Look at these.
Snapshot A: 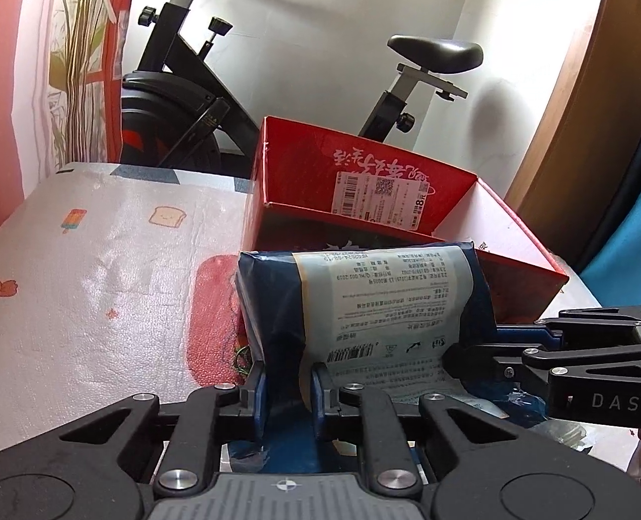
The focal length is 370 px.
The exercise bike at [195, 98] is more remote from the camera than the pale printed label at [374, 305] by 63.8 centimeters.
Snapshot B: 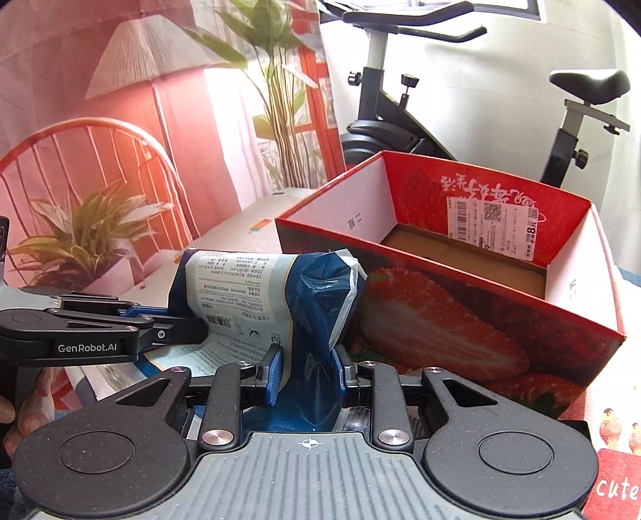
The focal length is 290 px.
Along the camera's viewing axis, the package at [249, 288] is 15.2 centimeters out.
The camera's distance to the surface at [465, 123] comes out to 87.4 centimeters.
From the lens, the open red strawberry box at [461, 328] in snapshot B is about 19.9 centimeters away.
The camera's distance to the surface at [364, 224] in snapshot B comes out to 38.4 centimeters.
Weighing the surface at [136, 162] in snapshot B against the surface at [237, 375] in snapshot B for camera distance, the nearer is the surface at [237, 375] in snapshot B.
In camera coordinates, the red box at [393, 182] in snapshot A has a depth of 48.6 centimeters.
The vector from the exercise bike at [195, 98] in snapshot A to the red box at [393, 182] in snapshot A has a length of 57.6 centimeters.
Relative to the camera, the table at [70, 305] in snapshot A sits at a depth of 27.4 centimeters.
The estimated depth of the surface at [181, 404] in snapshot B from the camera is 7.5 centimeters.
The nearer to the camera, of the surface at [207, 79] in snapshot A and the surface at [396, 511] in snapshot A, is the surface at [396, 511] in snapshot A.
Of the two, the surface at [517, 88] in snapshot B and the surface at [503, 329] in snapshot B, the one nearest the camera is the surface at [503, 329] in snapshot B.
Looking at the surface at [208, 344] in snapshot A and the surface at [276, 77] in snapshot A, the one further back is the surface at [276, 77] in snapshot A.
